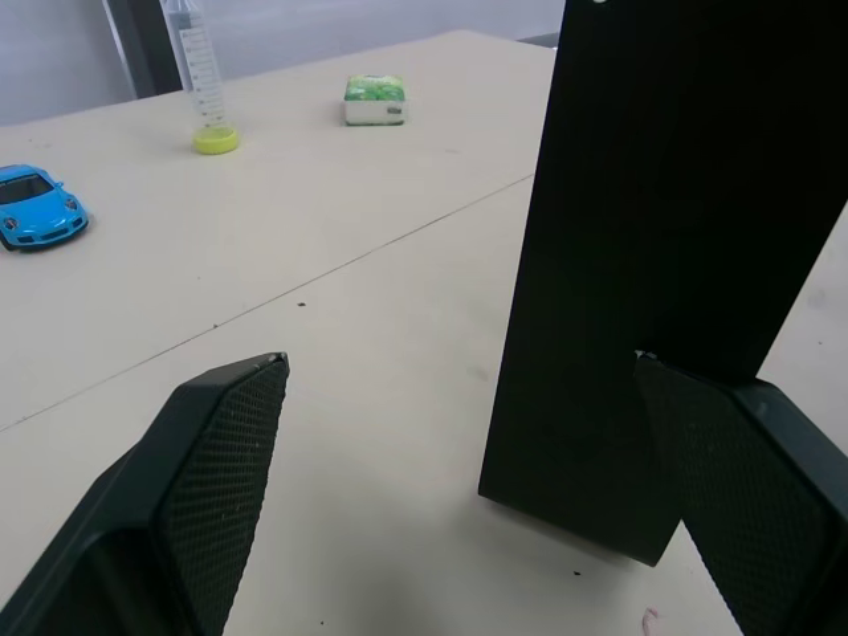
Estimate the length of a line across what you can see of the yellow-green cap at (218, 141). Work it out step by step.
Physical span: about 3.4 cm
Opposite edges: (194, 141), (239, 141)
Span in the image = 239 - 194 = 45 px
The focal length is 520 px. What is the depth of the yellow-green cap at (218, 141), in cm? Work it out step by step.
Distance = focal length * physical span / span in the image = 520 * 3.4 / 45 = 39.3 cm
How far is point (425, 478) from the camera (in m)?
0.18
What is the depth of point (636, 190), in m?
0.09
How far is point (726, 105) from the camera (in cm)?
7.9
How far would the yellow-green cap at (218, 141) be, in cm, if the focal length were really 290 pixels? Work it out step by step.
Distance = focal length * physical span / span in the image = 290 * 3.4 / 45 = 21.9 cm
